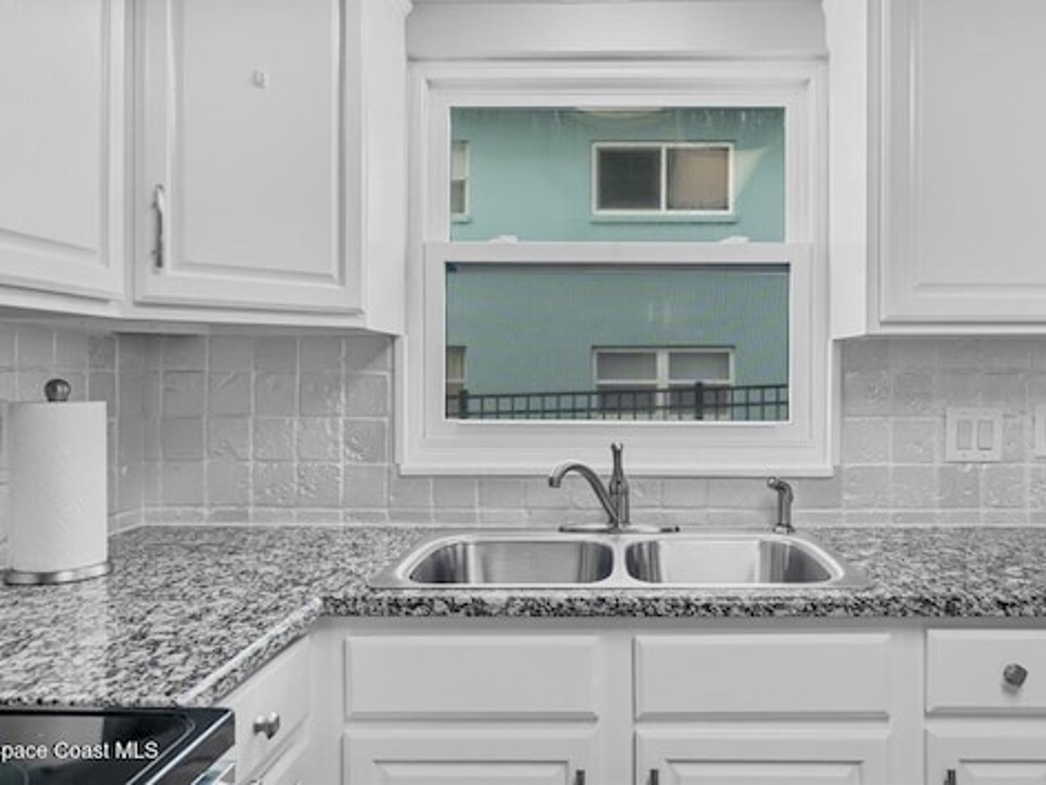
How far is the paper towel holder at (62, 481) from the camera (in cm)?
156.6
